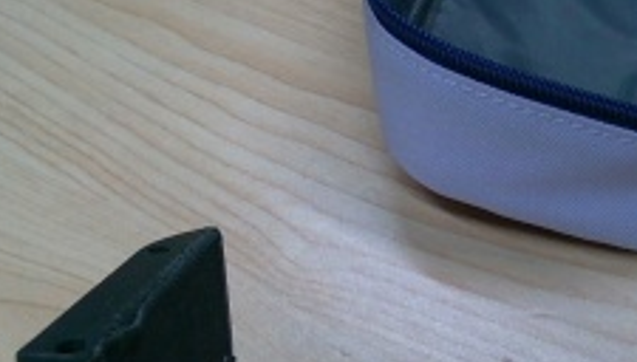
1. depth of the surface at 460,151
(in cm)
15.0 centimetres.
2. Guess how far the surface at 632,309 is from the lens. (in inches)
5.8 inches.
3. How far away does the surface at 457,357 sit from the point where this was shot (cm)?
14.8 centimetres.
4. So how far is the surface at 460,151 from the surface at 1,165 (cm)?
14.7 centimetres.
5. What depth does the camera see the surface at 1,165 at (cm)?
21.2 centimetres.
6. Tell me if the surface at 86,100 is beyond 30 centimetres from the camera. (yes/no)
No.
